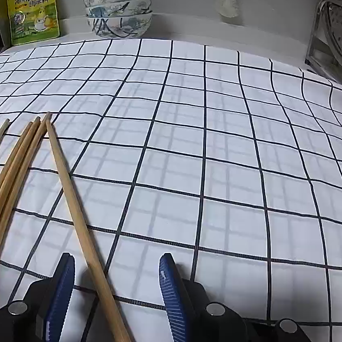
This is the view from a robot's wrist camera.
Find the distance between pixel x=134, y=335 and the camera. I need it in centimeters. 10.2
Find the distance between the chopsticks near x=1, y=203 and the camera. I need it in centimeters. 14.1
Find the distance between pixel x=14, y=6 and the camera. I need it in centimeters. 40.3
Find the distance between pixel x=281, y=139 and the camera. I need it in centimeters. 22.7
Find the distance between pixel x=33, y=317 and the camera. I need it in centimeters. 6.1
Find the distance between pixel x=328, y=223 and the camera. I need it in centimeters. 16.2
